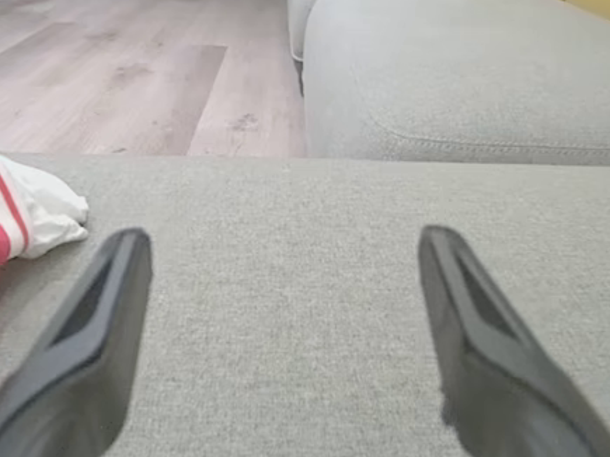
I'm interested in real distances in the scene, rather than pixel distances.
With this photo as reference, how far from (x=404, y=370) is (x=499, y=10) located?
3.287 ft

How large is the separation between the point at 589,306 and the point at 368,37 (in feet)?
2.458

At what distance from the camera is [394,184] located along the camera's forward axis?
17.42 inches

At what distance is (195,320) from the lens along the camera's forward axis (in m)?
0.292

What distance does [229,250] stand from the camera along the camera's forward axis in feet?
1.131

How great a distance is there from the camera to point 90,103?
1.743 metres

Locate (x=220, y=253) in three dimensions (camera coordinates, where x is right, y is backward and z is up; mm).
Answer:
(-42, -342, -12)

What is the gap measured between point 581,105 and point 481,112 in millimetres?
109

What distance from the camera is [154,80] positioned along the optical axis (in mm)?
1972

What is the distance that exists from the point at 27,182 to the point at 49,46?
2129 millimetres

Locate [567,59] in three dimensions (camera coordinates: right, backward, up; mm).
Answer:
(319, -834, 206)

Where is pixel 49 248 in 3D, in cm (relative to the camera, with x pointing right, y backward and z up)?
(-12.1, -32.3, -1.0)

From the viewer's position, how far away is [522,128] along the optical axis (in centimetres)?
67.8

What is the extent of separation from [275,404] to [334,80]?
2.468 ft

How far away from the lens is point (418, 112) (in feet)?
2.296

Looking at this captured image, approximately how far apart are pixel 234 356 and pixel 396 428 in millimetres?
69

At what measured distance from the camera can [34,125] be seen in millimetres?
1565

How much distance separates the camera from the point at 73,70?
200.6cm
